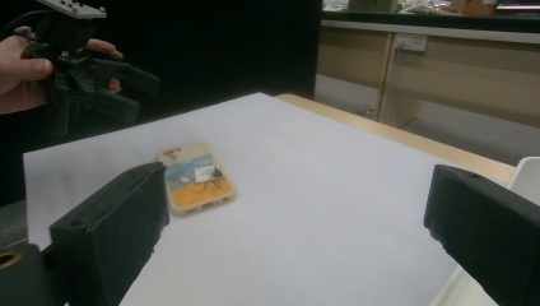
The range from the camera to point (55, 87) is 294 mm.
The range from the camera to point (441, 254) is 267 mm.
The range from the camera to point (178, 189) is 355 mm.
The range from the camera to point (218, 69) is 1258 mm.
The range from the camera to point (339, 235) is 294 mm.
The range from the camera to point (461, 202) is 76 mm.
